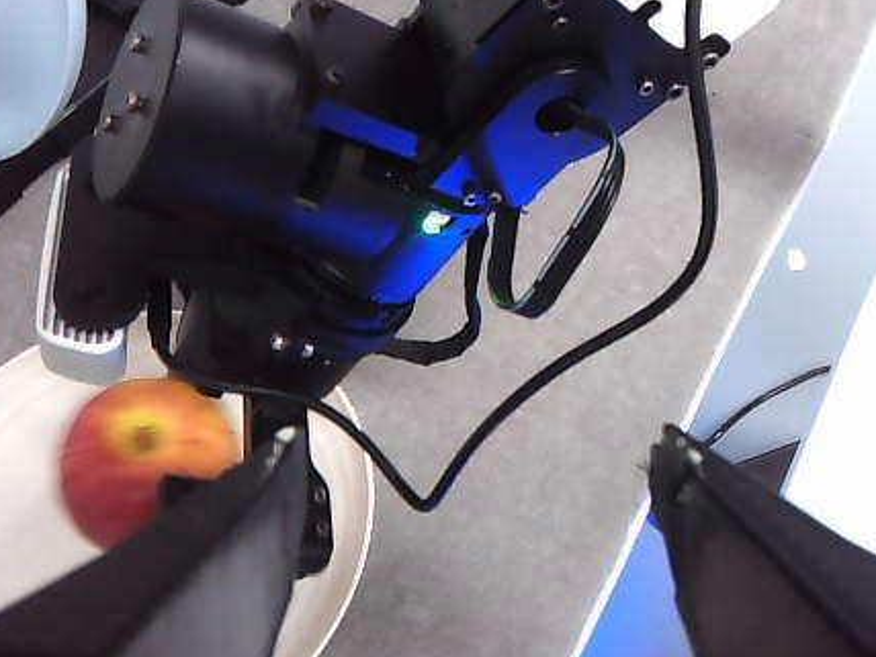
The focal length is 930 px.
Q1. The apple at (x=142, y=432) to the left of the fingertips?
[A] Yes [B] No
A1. A

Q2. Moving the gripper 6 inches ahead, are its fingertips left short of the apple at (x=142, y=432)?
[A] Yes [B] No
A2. A

